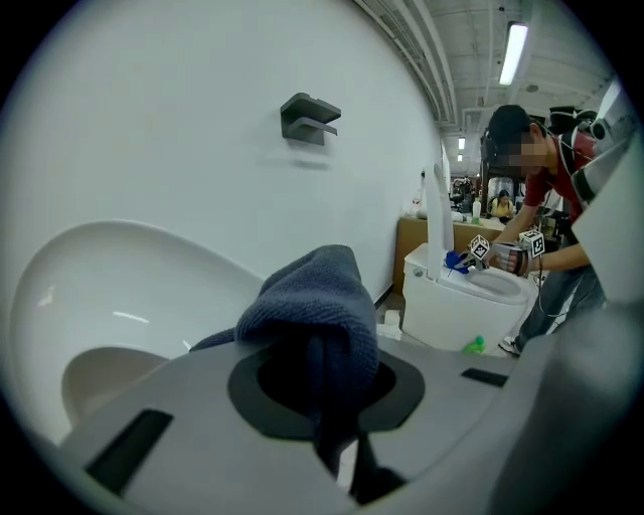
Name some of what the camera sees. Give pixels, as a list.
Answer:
- cloth (311,303)
- white seat (92,303)

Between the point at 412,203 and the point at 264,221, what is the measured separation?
1.14 meters

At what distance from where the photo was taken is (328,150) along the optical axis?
0.48m

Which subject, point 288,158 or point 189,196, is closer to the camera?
point 189,196

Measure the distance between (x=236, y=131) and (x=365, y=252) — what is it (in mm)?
736

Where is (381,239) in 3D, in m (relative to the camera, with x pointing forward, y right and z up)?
(0.905, 0.372, 0.089)

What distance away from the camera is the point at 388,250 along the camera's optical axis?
3.363 ft

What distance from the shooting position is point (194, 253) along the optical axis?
0.28m

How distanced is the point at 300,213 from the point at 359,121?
55.9cm

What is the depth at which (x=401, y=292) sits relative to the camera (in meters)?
1.18

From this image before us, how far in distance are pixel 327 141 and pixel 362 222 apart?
393 millimetres

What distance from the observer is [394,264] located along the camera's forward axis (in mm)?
1156

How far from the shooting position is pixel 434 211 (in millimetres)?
548

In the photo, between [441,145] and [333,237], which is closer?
[333,237]

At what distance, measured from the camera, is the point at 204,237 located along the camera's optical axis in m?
0.29

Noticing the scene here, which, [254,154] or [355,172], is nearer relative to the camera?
[254,154]

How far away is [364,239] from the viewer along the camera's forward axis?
757mm

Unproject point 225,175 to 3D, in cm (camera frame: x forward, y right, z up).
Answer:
(28.9, -21.9, 18.0)
